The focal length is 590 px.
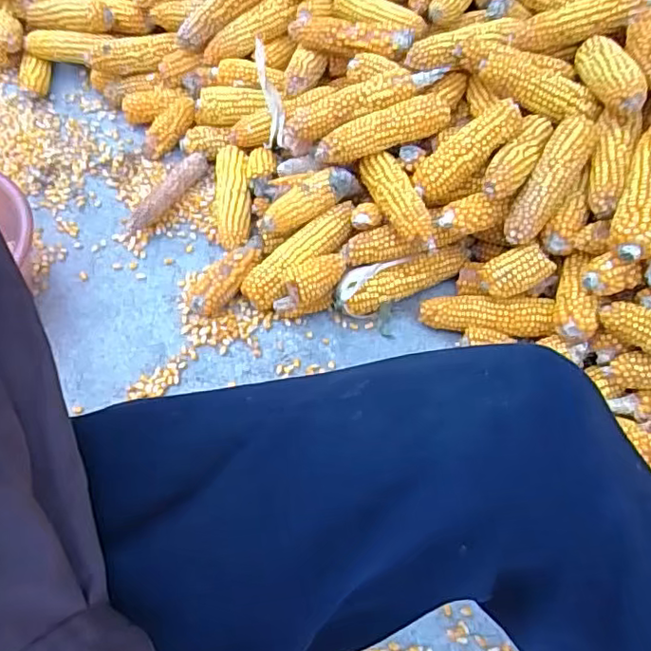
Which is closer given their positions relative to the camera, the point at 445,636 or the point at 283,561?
the point at 283,561

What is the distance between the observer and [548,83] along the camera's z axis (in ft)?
2.456

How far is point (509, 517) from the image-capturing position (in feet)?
0.951

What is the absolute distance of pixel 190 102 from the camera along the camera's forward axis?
0.904 meters

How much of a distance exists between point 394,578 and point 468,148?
1.809 ft

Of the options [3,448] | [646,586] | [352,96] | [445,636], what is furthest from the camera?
[352,96]

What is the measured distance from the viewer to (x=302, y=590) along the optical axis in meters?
0.283

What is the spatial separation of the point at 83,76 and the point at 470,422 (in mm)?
998

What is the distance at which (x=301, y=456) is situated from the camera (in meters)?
0.283

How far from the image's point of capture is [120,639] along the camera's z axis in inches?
10.02

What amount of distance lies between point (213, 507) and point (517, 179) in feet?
1.835

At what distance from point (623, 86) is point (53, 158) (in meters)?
0.790

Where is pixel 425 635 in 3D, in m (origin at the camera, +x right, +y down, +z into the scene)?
(0.097, 0.302, 0.575)

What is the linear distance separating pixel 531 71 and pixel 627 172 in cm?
18.5

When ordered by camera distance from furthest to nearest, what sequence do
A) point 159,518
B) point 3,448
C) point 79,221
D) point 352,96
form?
1. point 79,221
2. point 352,96
3. point 159,518
4. point 3,448

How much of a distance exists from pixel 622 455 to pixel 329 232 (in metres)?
0.502

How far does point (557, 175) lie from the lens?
688 millimetres

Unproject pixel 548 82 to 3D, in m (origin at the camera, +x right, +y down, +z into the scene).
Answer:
(0.285, -0.310, 0.753)

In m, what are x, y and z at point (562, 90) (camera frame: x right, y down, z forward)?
(0.301, -0.298, 0.750)

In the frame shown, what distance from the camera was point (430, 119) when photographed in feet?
2.435

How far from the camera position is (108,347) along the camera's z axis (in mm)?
733

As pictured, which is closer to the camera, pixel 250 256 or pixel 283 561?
pixel 283 561

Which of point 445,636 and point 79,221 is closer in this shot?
point 445,636
